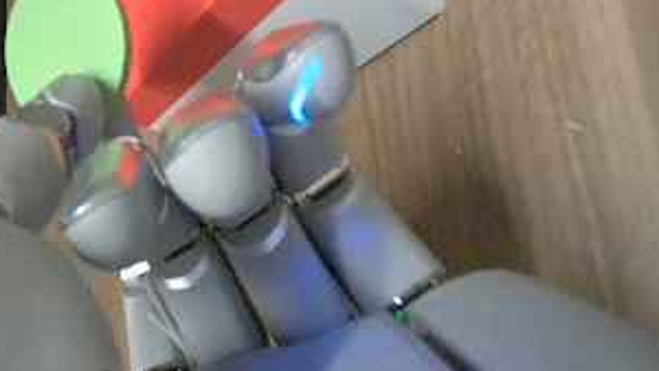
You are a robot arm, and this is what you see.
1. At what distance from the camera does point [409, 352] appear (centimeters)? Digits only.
7.6
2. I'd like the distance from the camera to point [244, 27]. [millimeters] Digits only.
174
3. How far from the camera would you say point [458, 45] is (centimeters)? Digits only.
19.5
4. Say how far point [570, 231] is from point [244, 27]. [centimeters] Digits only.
11.4
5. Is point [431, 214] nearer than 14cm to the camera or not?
no
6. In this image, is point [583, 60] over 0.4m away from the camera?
no
